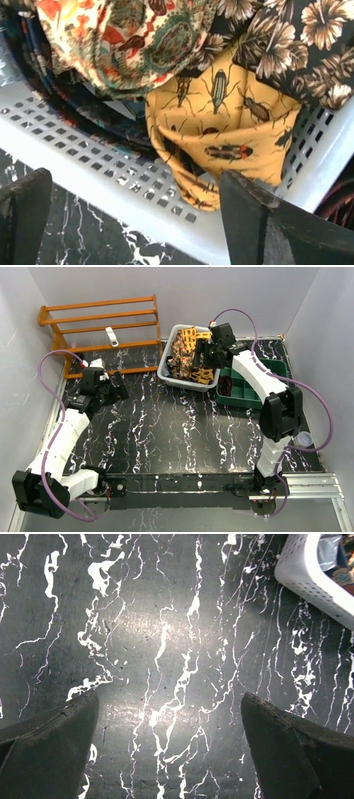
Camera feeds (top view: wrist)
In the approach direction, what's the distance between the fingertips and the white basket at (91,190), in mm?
about 37 mm
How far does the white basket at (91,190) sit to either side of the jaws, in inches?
left by 1.2 in
